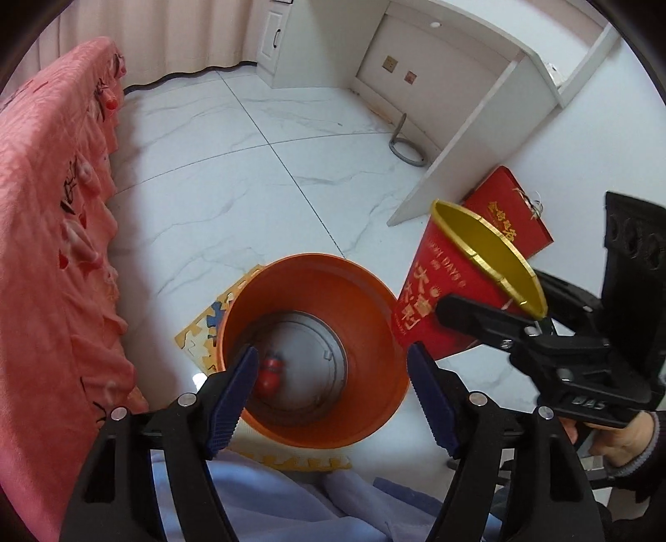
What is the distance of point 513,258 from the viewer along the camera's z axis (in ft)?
0.41

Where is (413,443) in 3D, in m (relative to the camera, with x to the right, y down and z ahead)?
(0.215, 0.408, 0.553)

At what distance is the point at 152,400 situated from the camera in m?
0.45

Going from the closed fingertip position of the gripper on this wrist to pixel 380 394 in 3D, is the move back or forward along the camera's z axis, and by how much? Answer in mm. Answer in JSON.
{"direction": "forward", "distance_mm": 199}

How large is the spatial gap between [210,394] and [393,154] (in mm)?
1226

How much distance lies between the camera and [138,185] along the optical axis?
63.9cm

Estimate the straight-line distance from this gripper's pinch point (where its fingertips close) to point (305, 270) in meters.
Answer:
0.21

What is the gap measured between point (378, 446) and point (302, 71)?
65.93 inches

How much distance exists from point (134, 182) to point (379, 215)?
2.900 feet

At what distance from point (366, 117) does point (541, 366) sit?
1.44 m

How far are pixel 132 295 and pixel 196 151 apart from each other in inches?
22.58

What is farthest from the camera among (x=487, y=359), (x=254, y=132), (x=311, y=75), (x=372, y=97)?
(x=372, y=97)

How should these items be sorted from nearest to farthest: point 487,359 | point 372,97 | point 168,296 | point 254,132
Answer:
point 168,296 → point 487,359 → point 254,132 → point 372,97

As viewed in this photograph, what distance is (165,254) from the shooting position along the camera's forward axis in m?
0.59

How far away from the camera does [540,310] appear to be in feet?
0.33

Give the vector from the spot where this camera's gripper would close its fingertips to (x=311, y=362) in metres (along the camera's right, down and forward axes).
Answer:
(-0.039, 0.114, 0.365)

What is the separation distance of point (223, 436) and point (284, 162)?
0.93 metres

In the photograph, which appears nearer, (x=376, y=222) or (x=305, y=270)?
(x=305, y=270)

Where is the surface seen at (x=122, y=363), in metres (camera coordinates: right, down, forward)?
(-0.330, 0.121, 0.293)

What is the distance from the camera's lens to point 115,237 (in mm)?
553

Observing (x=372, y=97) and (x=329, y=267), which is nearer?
(x=329, y=267)

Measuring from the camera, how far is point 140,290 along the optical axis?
1.753 feet

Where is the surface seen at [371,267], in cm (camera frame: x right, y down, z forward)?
(12.2, -6.0, 76.0)

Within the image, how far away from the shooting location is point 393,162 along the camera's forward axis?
102.4 centimetres

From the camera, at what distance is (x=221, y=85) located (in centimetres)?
98.3

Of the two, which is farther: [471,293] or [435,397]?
[471,293]

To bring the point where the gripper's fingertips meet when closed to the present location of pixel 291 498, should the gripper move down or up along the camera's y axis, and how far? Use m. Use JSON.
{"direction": "down", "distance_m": 0.223}
